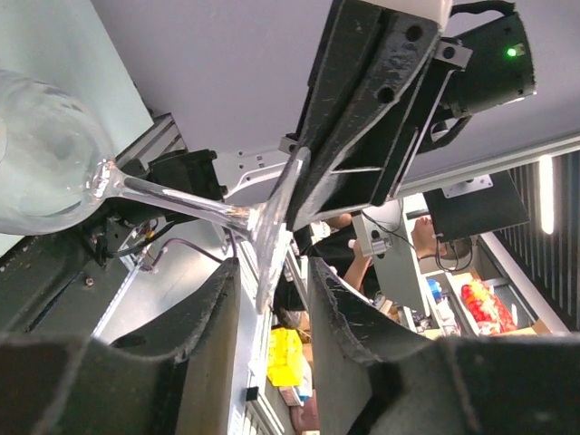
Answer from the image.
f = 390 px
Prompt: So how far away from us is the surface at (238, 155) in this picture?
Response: 0.512 m

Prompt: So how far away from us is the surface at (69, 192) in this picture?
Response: 0.152 m

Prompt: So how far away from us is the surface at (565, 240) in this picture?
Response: 3.721 m

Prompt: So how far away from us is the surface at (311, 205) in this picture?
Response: 0.181 m

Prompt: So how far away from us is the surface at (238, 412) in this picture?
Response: 0.710 m

